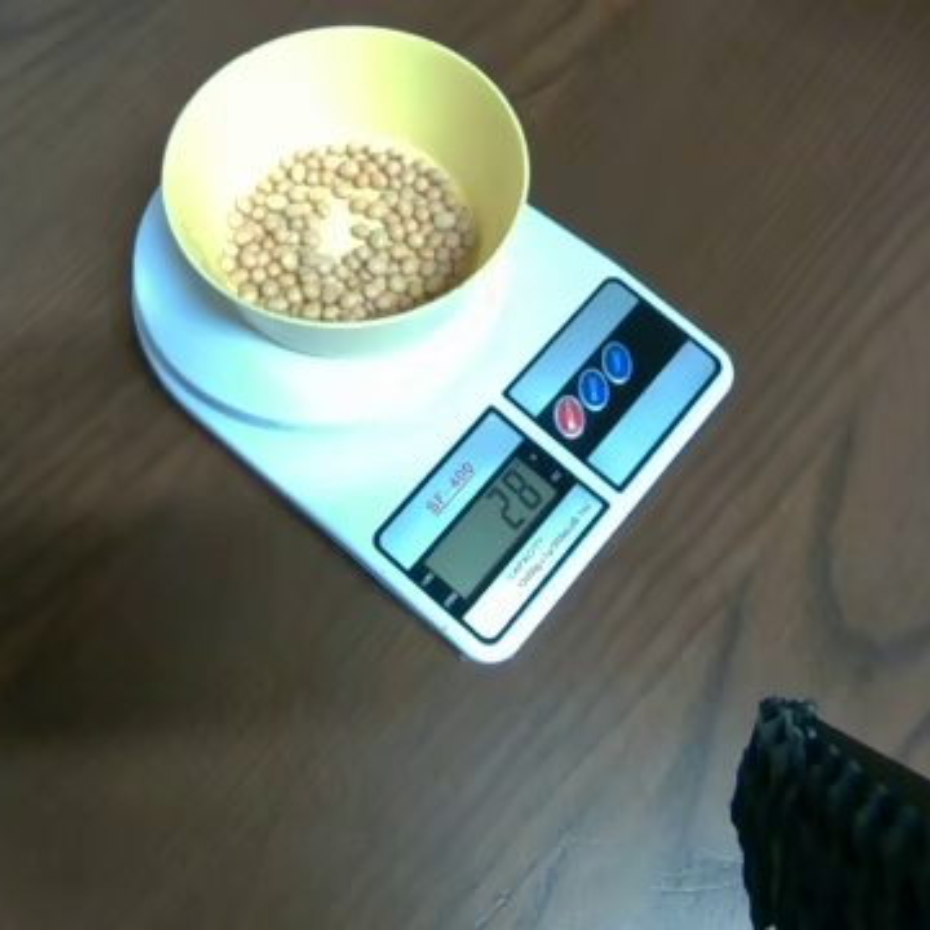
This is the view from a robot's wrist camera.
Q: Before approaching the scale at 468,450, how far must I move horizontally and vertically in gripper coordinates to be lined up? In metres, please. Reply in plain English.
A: Aligning the claw with the scale at 468,450 in the gripper frame takes 0.040 metres to the right and 0.055 metres down.
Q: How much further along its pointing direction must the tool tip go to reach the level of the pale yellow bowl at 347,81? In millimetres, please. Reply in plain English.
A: The pale yellow bowl at 347,81 lies ahead of the gripper tips, along the gripper axis, by 262 millimetres.
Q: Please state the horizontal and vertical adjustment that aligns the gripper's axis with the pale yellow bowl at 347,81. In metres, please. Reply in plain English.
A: Aligning the claw with the pale yellow bowl at 347,81 in gripper coordinates takes 0.004 metres to the left and 0.064 metres up.
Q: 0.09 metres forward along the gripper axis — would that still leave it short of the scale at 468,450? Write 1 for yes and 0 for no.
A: 1
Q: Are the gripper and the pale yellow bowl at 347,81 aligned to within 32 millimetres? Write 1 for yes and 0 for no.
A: 0
